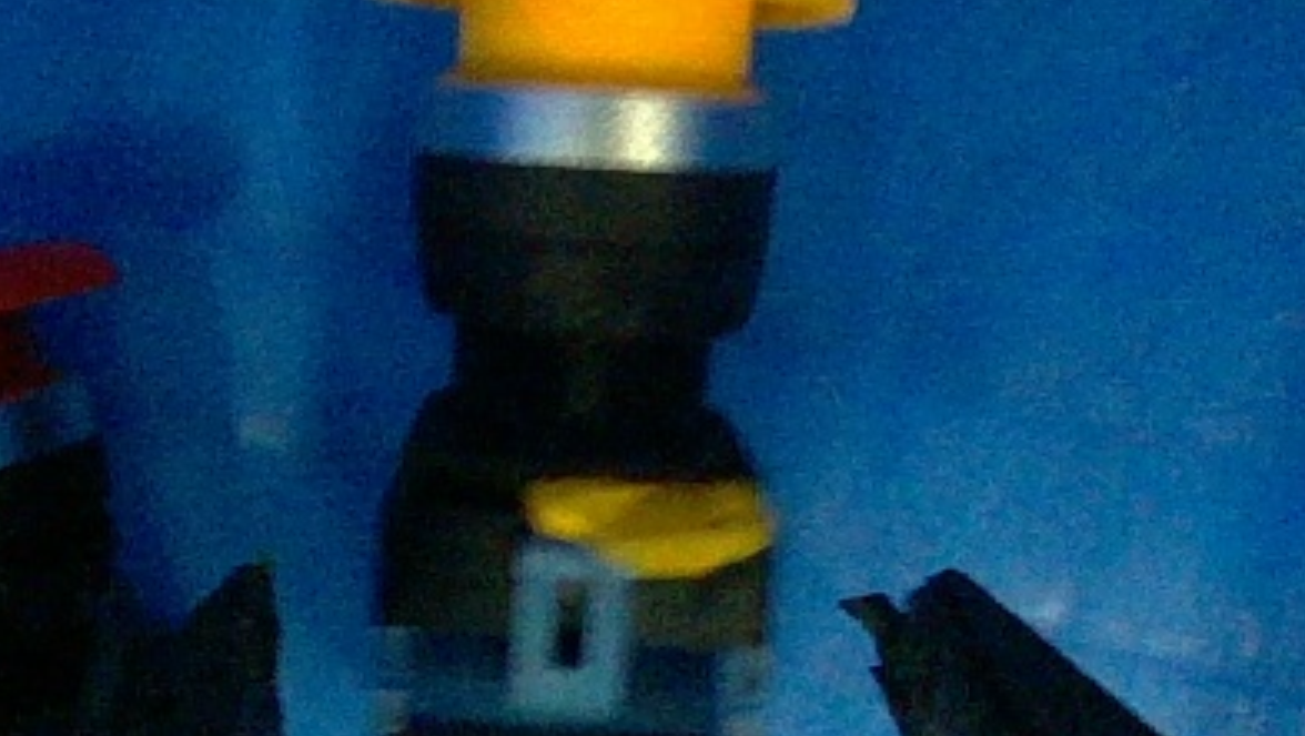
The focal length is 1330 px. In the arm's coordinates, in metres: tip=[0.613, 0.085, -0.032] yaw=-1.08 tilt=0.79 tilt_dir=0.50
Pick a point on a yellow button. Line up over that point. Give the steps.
Yellow button: pixel (574, 464)
Spot straight below the gripper: (591, 612)
Error right in the picture ~ -0.002 m
Error up in the picture ~ 0.011 m
Picture right, in the arm's axes = (cos(yaw), sin(yaw)) = (cos(-1.08), sin(-1.08)) = (0.471, -0.882)
Picture up, in the arm's axes = (-sin(yaw), cos(yaw)) = (0.882, 0.471)
Move = error right * picture right + error up * picture up = -0.002 * (0.471, -0.882) + 0.011 * (0.882, 0.471) = (0.009, 0.007) m
New position = tip + move = (0.613, 0.085) + (0.009, 0.007) = (0.622, 0.092) m
Length of the move = sqrt(0.009**2 + 0.007**2) = 0.011 m
Already lined up (within 0.02 m)? 0.011 < 0.02, so yes
